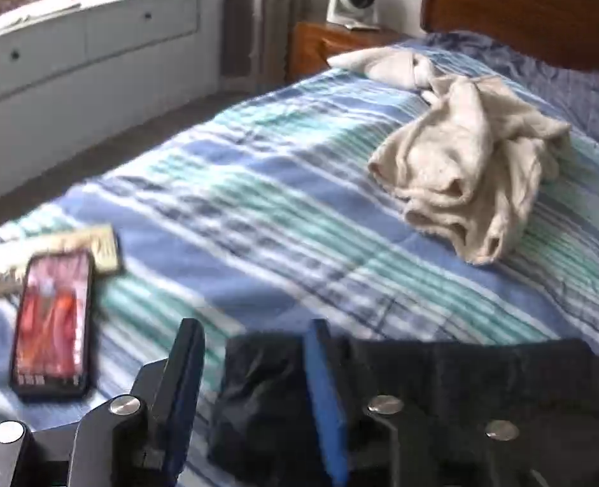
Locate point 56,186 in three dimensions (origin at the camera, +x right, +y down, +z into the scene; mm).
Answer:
(-930, -217, 1300)

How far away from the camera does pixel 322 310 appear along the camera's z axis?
0.379 metres

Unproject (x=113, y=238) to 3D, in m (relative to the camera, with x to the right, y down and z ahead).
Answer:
(-0.208, -0.005, 0.408)

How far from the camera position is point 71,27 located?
3.659ft

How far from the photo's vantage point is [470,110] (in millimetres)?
641

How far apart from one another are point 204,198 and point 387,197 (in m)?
0.246

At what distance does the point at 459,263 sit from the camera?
0.461m

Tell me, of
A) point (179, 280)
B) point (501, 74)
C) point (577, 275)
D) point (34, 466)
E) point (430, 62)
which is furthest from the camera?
point (501, 74)

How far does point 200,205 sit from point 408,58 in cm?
68.2

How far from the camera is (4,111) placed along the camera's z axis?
3.434 feet

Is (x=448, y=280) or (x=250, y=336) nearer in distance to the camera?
(x=250, y=336)

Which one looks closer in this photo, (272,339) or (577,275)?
(272,339)

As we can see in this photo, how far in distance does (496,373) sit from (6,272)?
519 millimetres

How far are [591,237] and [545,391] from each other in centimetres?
43.4

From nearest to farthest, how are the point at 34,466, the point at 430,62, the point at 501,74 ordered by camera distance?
the point at 34,466 → the point at 430,62 → the point at 501,74

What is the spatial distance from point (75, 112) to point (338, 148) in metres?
1.259

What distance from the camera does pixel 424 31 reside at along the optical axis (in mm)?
1593

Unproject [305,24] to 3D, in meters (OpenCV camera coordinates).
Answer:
(0.052, -0.998, 1.606)

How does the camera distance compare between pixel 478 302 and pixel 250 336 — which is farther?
pixel 478 302

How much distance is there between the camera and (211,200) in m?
0.472

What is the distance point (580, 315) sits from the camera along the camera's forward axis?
1.439 ft

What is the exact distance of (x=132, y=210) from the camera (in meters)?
0.446

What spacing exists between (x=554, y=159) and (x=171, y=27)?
1.597 meters
